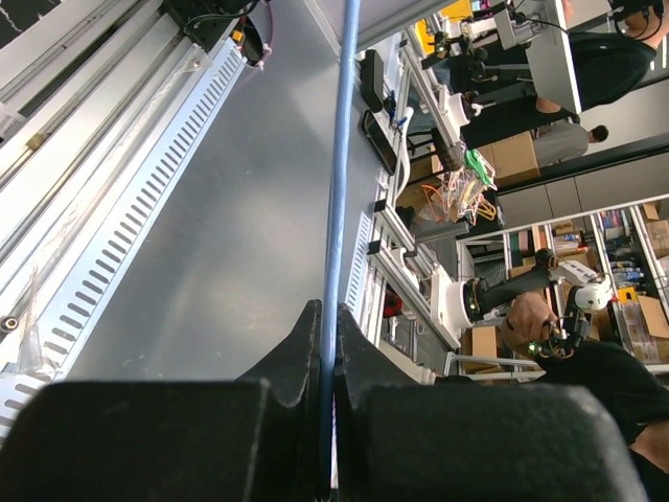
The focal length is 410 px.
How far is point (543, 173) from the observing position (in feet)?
15.727

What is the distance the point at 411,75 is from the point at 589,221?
329.4 cm

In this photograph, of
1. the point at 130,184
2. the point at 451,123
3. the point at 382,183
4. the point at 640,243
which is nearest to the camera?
the point at 130,184

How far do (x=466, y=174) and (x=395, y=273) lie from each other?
227.6cm

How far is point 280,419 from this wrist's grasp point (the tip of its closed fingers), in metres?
0.107

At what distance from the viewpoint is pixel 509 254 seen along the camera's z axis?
4021 mm

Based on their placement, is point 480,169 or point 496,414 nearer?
point 496,414

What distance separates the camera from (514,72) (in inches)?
50.17

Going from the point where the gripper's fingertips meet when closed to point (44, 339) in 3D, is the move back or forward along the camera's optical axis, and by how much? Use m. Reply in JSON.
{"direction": "forward", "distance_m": 0.153}

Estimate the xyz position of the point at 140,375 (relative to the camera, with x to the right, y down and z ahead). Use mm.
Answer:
(-173, 107, 358)

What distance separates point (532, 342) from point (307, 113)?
26.14 inches

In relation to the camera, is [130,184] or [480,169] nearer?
[130,184]

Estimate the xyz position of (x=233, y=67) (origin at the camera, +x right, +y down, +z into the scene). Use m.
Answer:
(-0.139, -0.255, 0.551)

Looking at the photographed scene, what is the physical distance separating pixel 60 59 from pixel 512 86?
134.3cm

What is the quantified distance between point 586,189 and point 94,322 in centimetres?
513.2

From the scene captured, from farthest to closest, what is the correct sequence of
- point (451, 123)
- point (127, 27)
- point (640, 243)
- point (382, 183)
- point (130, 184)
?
point (640, 243), point (451, 123), point (382, 183), point (127, 27), point (130, 184)

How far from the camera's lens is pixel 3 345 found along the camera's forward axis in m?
0.281

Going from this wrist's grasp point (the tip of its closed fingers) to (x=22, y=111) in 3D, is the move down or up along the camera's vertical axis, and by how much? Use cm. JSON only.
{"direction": "up", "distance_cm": 13.6}

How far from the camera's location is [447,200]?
2.856 m

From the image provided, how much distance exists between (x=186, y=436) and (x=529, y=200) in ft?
17.397

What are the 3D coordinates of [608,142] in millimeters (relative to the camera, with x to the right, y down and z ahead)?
(2875, -1181, 4245)

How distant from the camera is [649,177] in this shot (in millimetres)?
4094

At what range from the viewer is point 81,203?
13.58 inches

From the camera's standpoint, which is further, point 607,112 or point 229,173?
point 607,112

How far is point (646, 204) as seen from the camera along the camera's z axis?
3683 mm

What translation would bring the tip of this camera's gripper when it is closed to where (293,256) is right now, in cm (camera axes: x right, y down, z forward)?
(-5.9, -1.7, 42.7)

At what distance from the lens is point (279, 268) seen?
21.53 inches
